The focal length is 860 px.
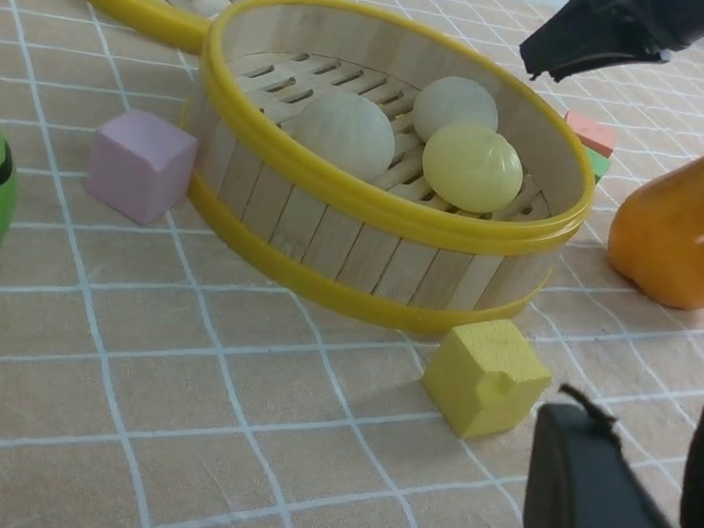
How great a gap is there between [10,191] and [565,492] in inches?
10.27

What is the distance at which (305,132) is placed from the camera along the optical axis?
0.42m

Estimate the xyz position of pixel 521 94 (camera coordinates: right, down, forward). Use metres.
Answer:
(0.103, -0.104, 0.529)

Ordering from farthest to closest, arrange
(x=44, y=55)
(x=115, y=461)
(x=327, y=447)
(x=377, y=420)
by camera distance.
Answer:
(x=44, y=55)
(x=377, y=420)
(x=327, y=447)
(x=115, y=461)

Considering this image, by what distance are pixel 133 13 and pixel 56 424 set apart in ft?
1.06

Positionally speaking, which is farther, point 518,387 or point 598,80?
point 598,80

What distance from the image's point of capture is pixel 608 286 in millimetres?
516

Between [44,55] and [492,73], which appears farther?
[492,73]

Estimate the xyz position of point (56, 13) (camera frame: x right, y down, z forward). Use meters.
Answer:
(-0.181, -0.153, 0.517)

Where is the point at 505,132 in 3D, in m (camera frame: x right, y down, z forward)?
(0.095, -0.082, 0.538)

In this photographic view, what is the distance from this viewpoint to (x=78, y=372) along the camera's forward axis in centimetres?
31.6

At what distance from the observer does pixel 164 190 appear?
1.293ft

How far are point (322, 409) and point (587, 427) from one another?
250 millimetres

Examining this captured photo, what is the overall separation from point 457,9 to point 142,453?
0.64 meters

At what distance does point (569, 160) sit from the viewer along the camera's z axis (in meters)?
0.49

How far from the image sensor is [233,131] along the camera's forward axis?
389mm

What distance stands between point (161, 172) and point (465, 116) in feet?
0.61

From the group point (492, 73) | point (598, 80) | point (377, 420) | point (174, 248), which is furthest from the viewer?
point (598, 80)

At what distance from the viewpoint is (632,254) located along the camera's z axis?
0.51m

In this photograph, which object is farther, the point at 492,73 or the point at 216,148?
the point at 492,73

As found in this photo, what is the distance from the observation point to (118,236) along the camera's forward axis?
0.38 meters

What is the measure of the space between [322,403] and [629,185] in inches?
15.57

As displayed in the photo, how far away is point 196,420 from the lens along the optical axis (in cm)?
32.1
